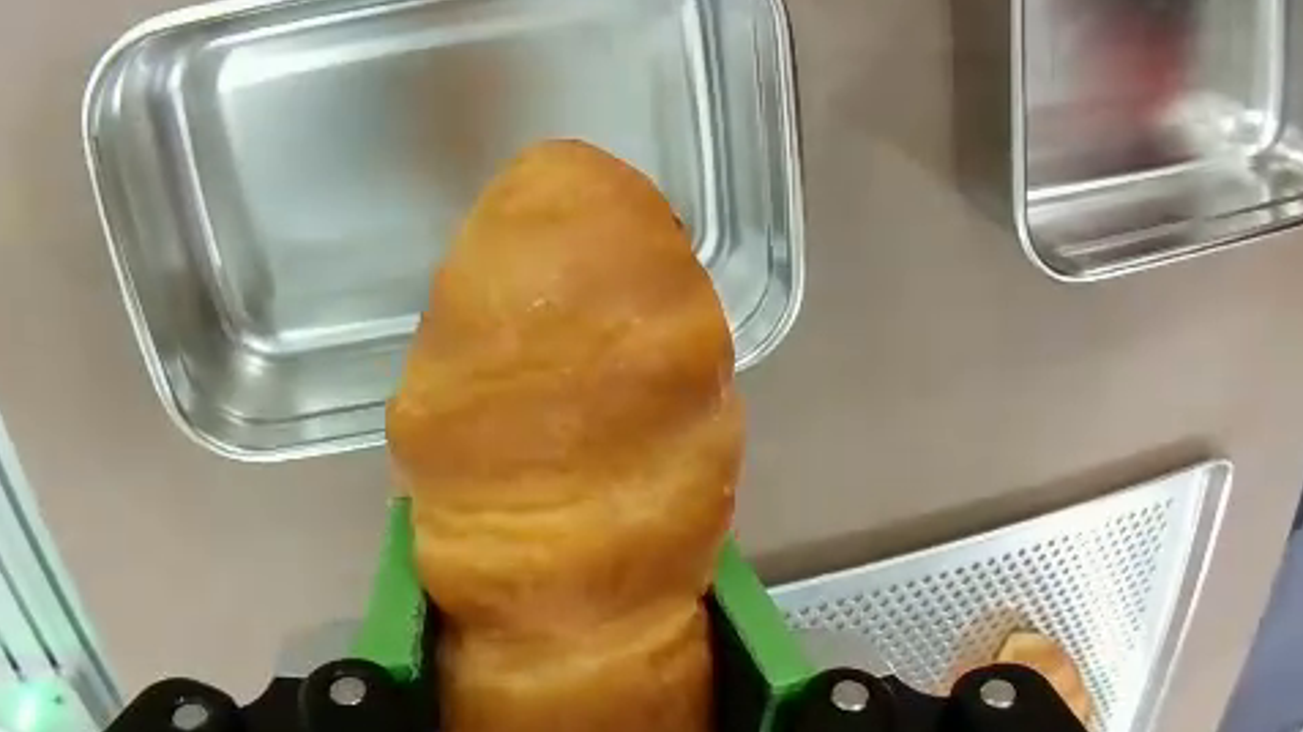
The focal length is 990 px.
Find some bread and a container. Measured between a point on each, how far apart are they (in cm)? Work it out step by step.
Bread: at (564, 411), depth ≈ 11.0 cm
Container: at (1175, 105), depth ≈ 32.9 cm
Gap across the image ≈ 25.3 cm
Depth gap = 32.9 − 11.0 = 21.9 cm
Total distance = √(gap across the image² + depth gap²) = √(25.3² + 21.9²) = 33.5 cm
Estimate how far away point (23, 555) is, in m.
0.495
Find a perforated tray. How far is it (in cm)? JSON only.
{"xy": [1102, 574], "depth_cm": 42.1}
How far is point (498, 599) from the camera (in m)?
0.112
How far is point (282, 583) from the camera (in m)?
0.357
